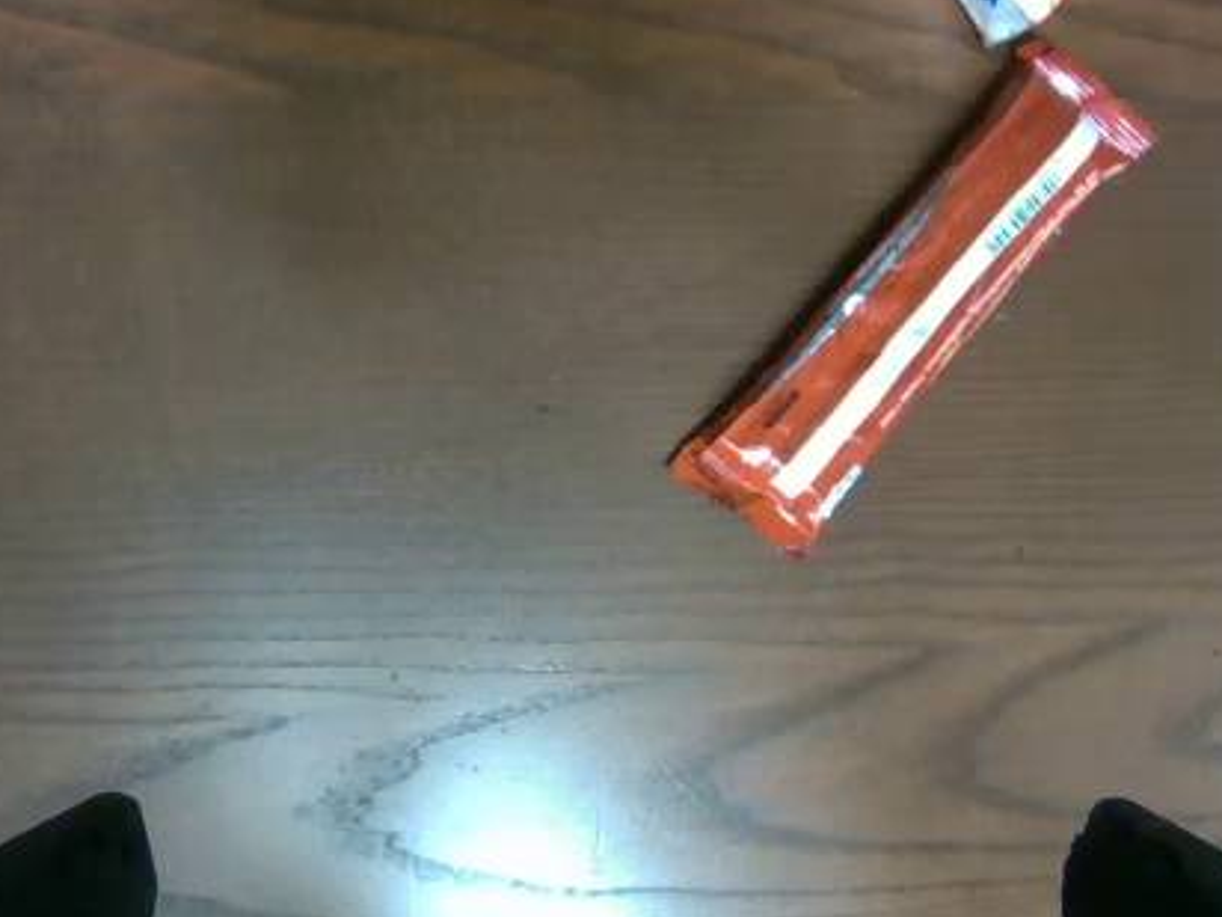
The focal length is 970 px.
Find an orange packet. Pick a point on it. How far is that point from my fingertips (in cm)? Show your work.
Where the fingertips would meet: pixel (592, 854), depth ≈ 9.5 cm
Orange packet: pixel (778, 461), depth ≈ 29.6 cm
Ahead = object depth - fingertip depth = 29.6 - 9.5 = 20.1 cm
Right of the fingertips ≈ 5.5 cm
Down from the fingertips ≈ -5.0 cm
Total distance = sqrt(ahead^2 + right^2 + down^2) = sqrt(20.1^2 + 5.5^2 + (-5.0)^2) = 21.4 cm
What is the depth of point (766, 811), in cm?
32.7
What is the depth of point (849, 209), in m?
0.31
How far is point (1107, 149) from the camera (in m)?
0.30
